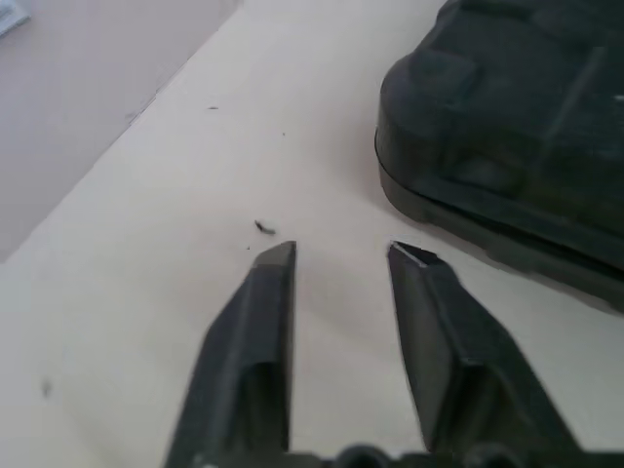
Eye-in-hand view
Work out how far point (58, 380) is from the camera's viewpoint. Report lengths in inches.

Around 6.6 in.

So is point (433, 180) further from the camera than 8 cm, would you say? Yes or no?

Yes.

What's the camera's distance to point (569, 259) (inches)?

Around 5.2 in.

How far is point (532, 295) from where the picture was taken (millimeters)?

Around 144 mm.

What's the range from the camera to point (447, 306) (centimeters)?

Around 7.0 cm.

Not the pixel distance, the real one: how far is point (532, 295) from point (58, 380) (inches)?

Around 7.8 in.

